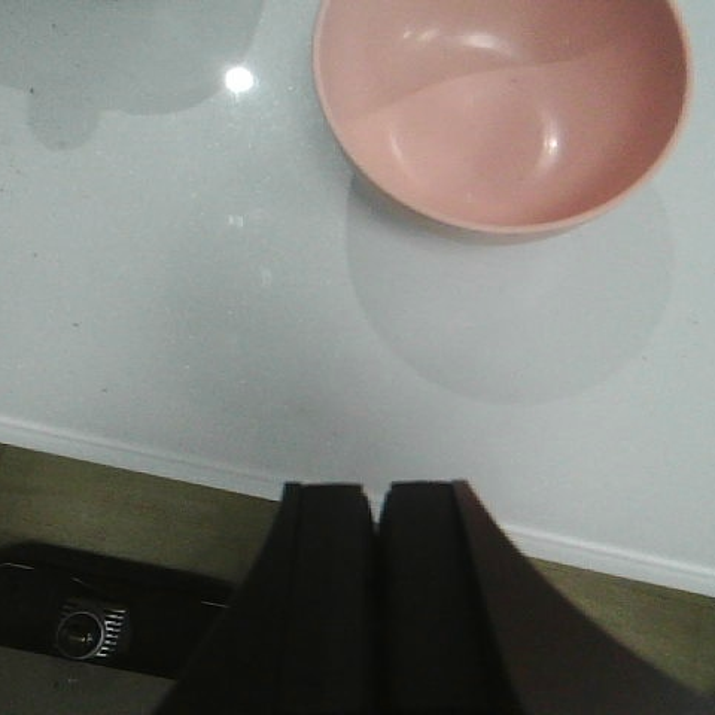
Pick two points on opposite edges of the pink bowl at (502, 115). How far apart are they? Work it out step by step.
Physical size ≈ 12.2 cm
Edges: (326, 116), (682, 116)
Size in the image = 682 − 326 = 356 px
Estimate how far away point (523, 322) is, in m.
0.29
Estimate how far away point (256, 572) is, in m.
0.09
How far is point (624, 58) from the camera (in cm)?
28.0
